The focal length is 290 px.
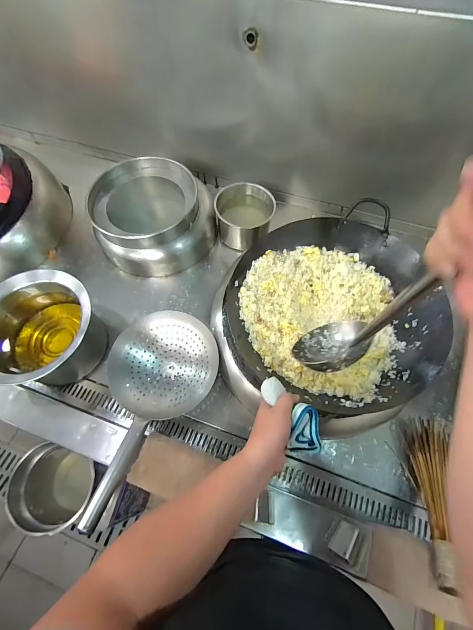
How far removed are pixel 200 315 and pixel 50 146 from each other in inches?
39.08

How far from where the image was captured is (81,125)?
3.773 ft

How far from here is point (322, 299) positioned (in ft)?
2.294

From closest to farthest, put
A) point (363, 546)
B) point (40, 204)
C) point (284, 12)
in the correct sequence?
point (363, 546) → point (284, 12) → point (40, 204)

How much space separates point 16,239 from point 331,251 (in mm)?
880

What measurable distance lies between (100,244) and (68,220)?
18.1 centimetres

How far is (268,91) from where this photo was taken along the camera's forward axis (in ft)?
2.439

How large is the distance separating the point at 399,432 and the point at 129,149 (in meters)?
1.329

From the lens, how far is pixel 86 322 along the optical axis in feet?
2.159

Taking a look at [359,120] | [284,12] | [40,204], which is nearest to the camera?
[284,12]

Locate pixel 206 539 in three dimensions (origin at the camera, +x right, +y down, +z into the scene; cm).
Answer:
(-3.5, 26.9, 34.3)

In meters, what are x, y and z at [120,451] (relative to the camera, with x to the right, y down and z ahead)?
(-0.231, 0.272, 0.580)

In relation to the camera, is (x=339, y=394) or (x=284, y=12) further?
(x=284, y=12)

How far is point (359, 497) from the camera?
24.28 inches

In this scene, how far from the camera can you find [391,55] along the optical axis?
25.50 inches

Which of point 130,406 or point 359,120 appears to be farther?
point 359,120

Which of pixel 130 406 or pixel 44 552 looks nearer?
pixel 130 406

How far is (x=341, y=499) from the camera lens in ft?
2.017

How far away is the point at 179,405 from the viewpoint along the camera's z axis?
0.666 m

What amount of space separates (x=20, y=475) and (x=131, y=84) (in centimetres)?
123.7

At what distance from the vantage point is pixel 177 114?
1010 millimetres

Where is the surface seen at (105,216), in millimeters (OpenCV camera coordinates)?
(-380, -286, 866)

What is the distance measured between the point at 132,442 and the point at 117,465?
0.153 feet
